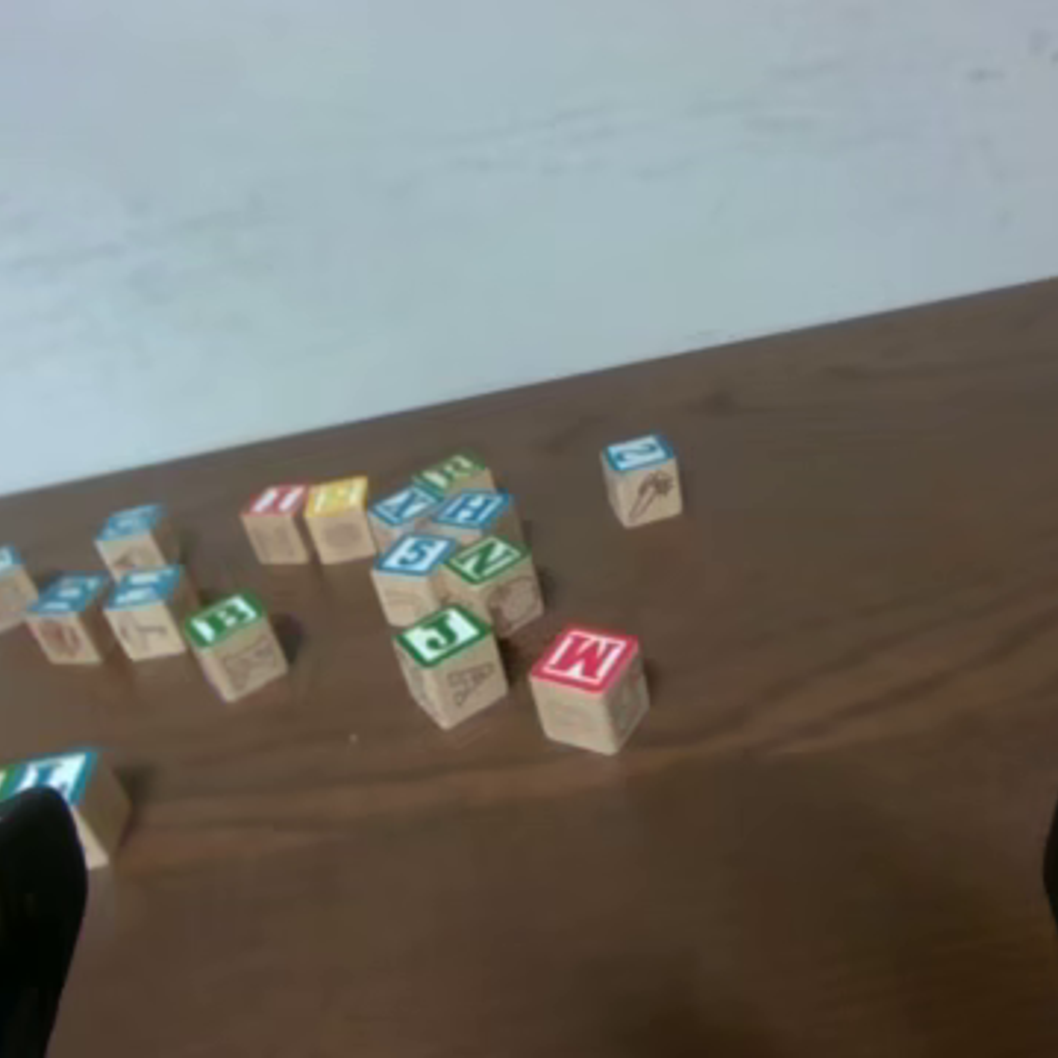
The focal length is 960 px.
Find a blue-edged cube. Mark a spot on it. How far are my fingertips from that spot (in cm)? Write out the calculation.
Where the fingertips would meet: at (543, 874), depth ≈ 9.5 cm
Blue-edged cube: at (154, 598), depth ≈ 42.7 cm
Forward = object depth - fingertip depth = 42.7 - 9.5 = 33.2 cm
Right of the fingertips ≈ -17.5 cm
Down from the fingertips ≈ -0.2 cm
Total distance = sqrt(forward^2 + right^2 + down^2) = sqrt(33.2^2 + (-17.5)^2 + (-0.2)^2) = 37.5 cm
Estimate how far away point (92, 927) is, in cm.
9.2
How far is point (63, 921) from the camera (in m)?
0.087
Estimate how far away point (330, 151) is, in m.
0.549
